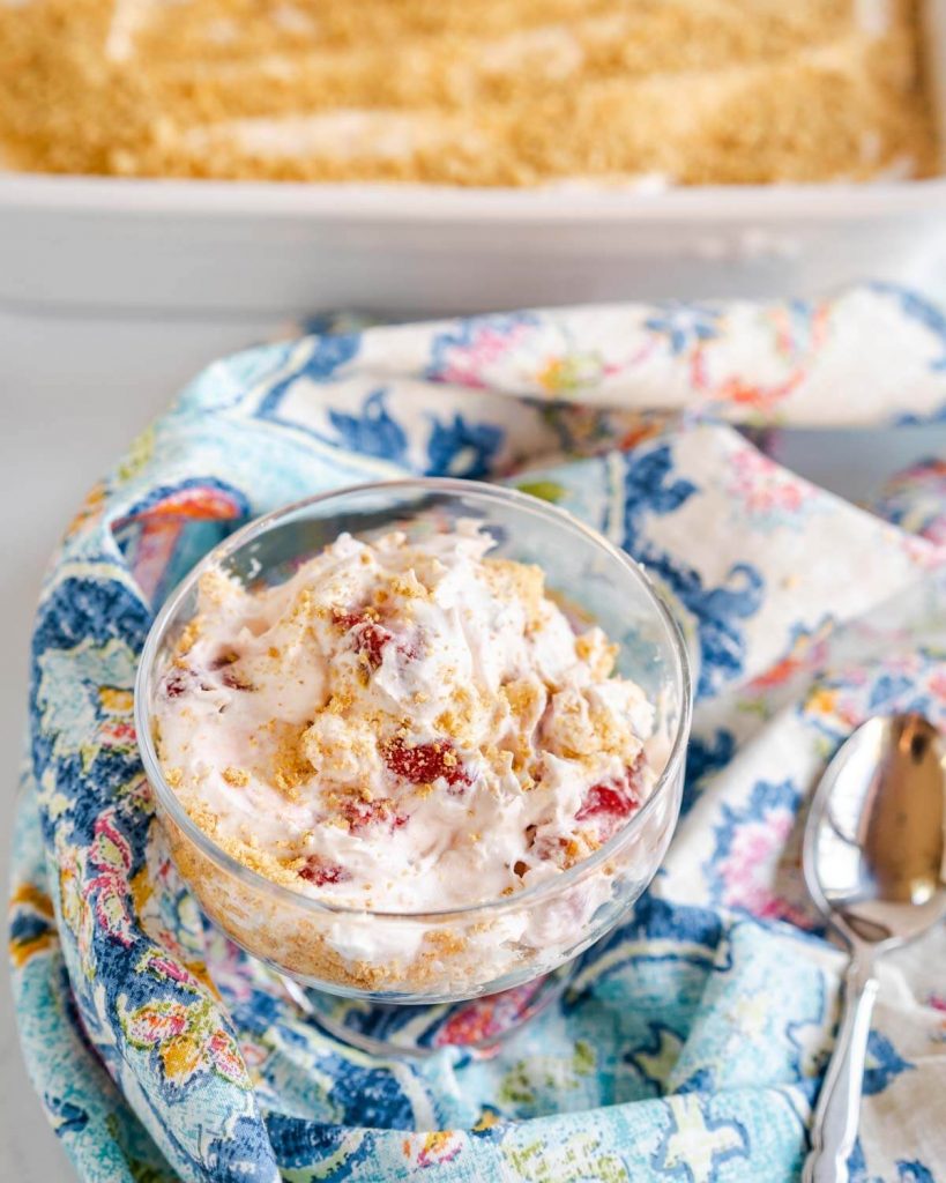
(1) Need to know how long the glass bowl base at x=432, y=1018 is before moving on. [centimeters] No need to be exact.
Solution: 5
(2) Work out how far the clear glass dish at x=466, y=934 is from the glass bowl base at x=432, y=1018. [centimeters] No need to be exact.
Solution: 7
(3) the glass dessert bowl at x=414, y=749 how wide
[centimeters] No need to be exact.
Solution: 10
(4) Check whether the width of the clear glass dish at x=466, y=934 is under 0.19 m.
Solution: yep
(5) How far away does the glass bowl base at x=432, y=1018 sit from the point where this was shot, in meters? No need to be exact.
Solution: 0.44
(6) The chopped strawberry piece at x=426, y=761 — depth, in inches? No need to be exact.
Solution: 15
